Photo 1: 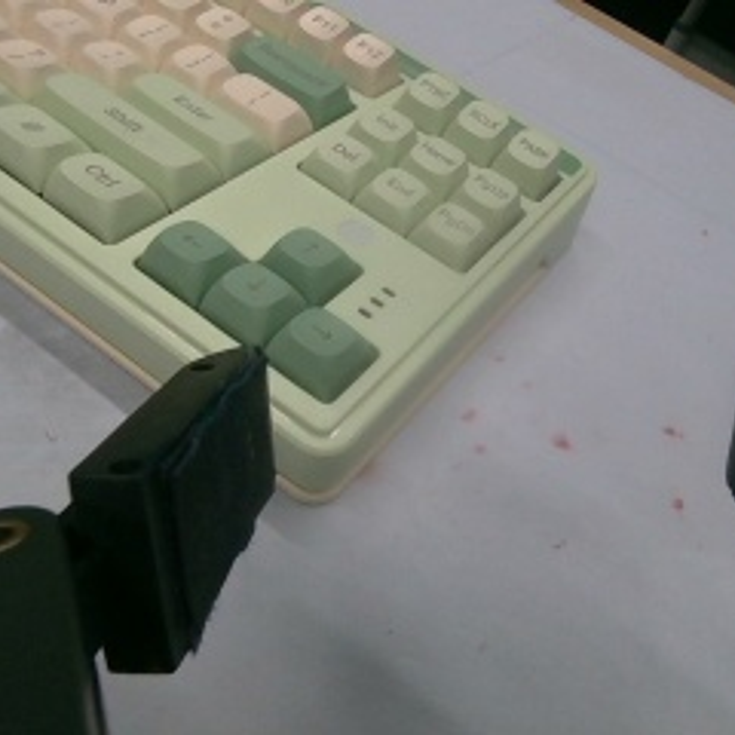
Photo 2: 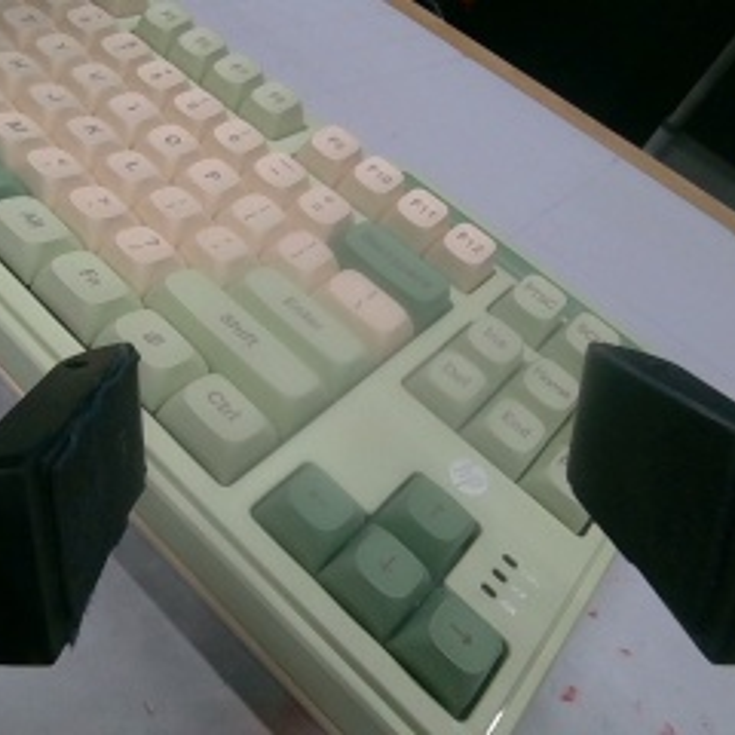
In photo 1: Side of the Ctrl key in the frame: left.
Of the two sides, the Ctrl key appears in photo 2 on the left.
